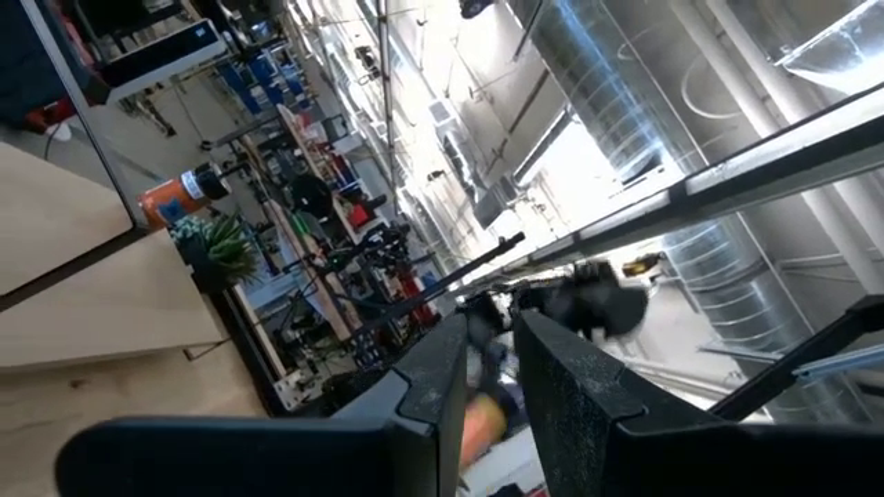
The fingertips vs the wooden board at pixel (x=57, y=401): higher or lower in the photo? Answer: The fingertips are higher in the photo.
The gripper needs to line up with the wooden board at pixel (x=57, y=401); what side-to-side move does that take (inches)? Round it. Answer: That's 12 inches left.
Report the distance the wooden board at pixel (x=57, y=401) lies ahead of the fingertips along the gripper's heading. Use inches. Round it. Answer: Around 7 inches forward.
